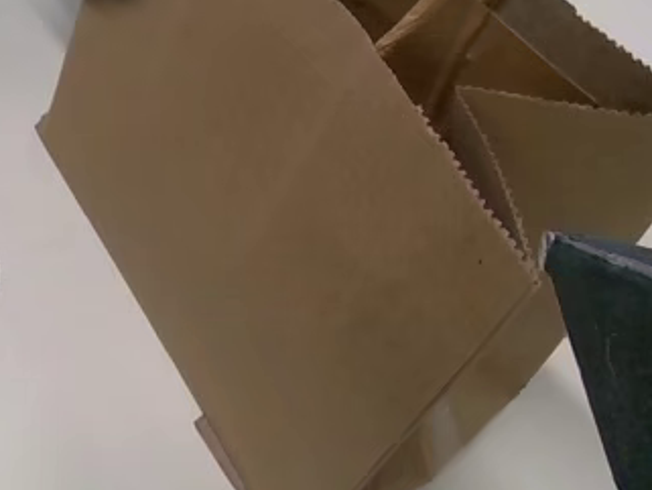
Q1. Along the viewing direction, how far away is pixel x=285, y=391 in centimetres?
A1. 22.7 cm.

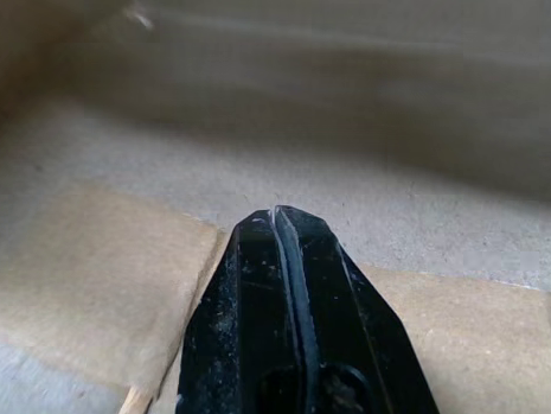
Q2. Along the viewing direction, how far away is pixel x=520, y=260 in centimetres?
A2. 15.5 cm.

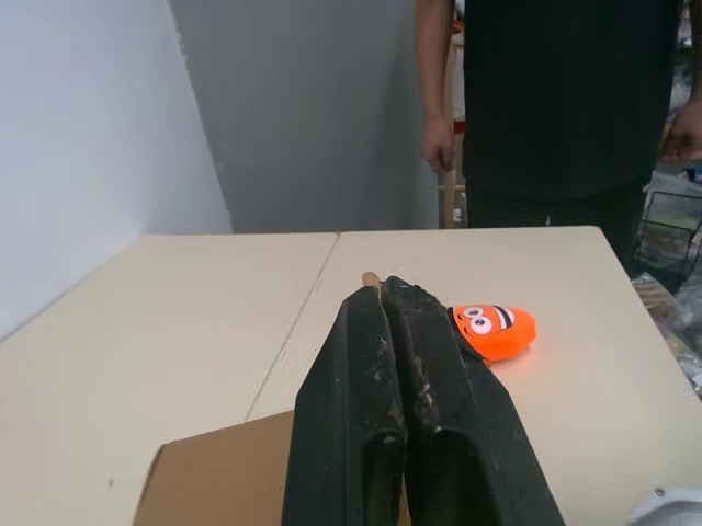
Q3. Along the viewing direction, how far away is pixel x=335, y=329 in centimetres?
A3. 7.4 cm.

